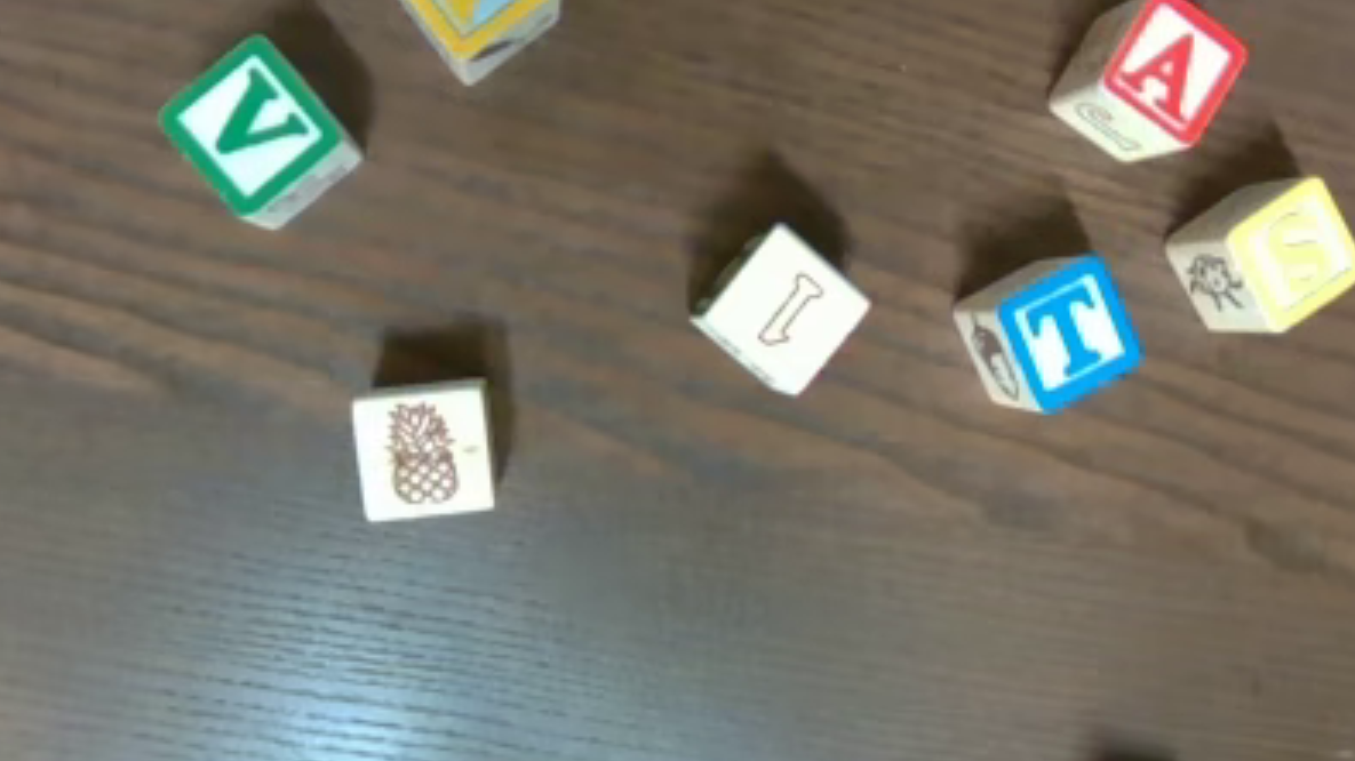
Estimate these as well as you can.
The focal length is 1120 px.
If the camera image were flipped horizontally, on which side of the yellow block seen at <1301, 262> would the pineapple block seen at <427, 419> appear, left or right? Right
If my eyes are on the yellow block seen at <1301, 262> and I'm where the camera is, should I glance right or left to spot the pineapple block seen at <427, 419>? Left
